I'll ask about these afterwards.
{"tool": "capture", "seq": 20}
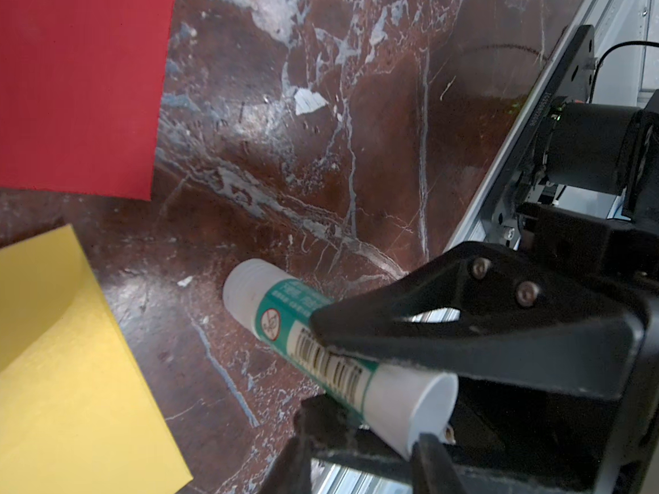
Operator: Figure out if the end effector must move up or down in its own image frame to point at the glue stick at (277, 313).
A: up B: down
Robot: A
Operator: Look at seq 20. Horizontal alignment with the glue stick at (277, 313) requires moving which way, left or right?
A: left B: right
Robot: A
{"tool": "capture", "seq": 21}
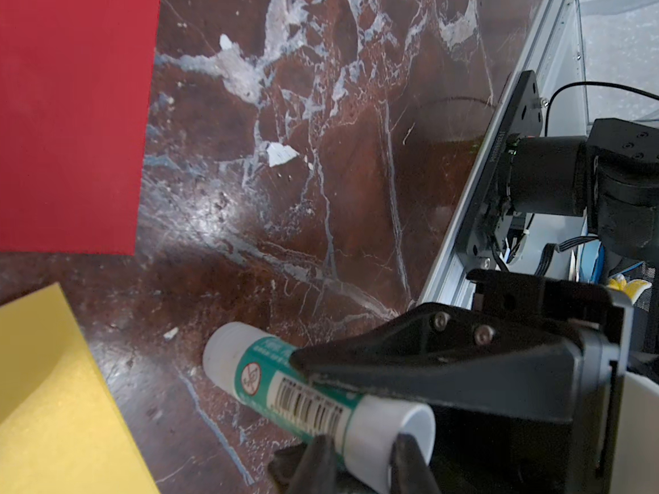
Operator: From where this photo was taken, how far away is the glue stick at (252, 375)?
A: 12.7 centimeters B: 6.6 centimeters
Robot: A
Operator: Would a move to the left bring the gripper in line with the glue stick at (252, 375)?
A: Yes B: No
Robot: A
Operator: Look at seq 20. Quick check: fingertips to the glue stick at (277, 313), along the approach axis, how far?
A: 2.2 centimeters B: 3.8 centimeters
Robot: B
